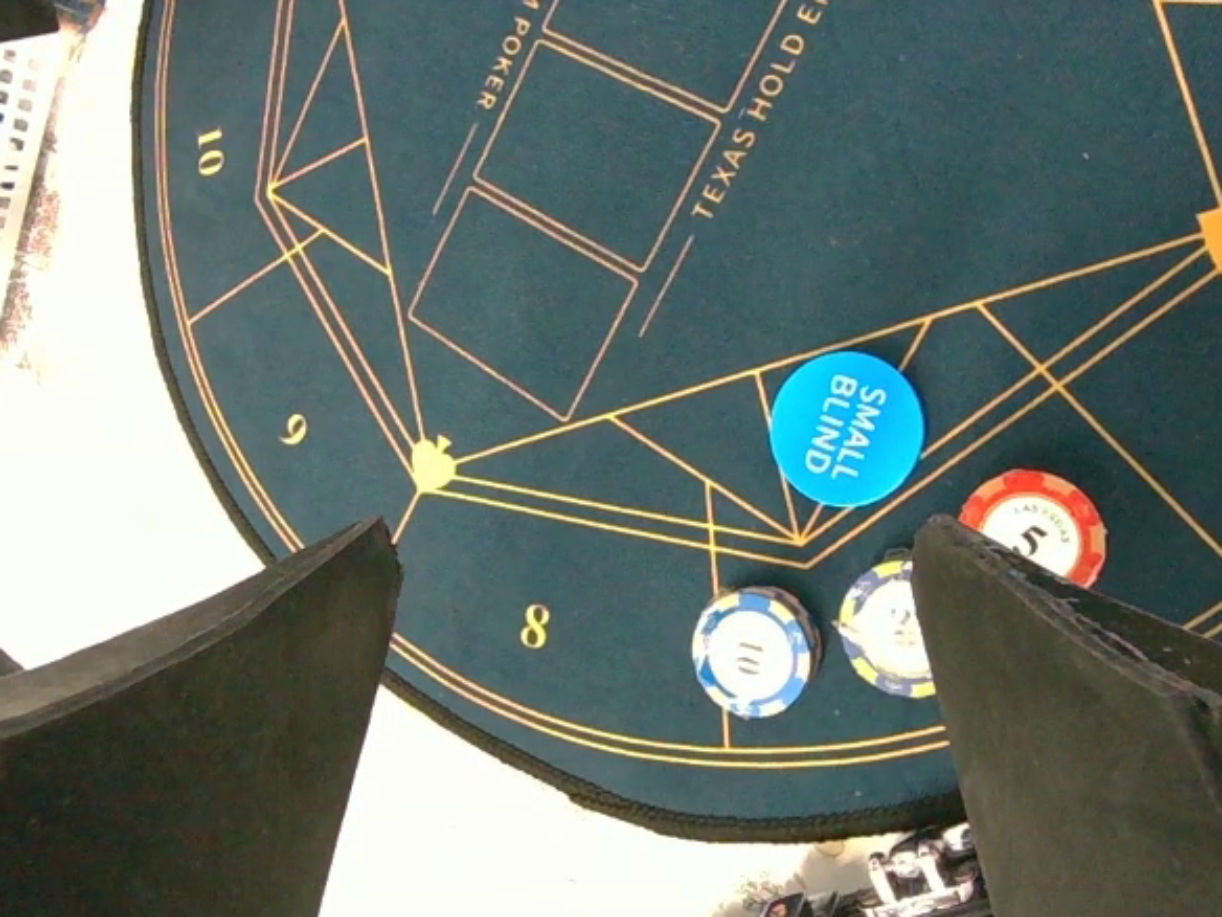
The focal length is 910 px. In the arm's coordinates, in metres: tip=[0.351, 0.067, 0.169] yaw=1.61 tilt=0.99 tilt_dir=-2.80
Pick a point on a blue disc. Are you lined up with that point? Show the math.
Blue disc: at (848, 423)
Going straight down, the gripper lands at: (866, 502)
Offset right in the image ≈ -0.005 m
Offset up in the image ≈ 0.026 m
Image right, in the arm's axes = (cos(yaw), sin(yaw)) = (cos(1.61), sin(1.61)) = (-0.039, 0.999)
Image up, in the arm's axes = (-sin(yaw), cos(yaw)) = (-0.999, -0.039)
Move = offset right · image right + offset up · image up = -0.005 · (-0.039, 0.999) + 0.026 · (-0.999, -0.039) = (-0.026, -0.006) m
Goal = tip + move = (0.351, 0.067) + (-0.026, -0.006) = (0.325, 0.061) m
Distance to move = √((-0.026)² + (-0.006)²) = 0.027 m
Lined up (within 0.02 m)? 0.027 ≥ 0.02, so no
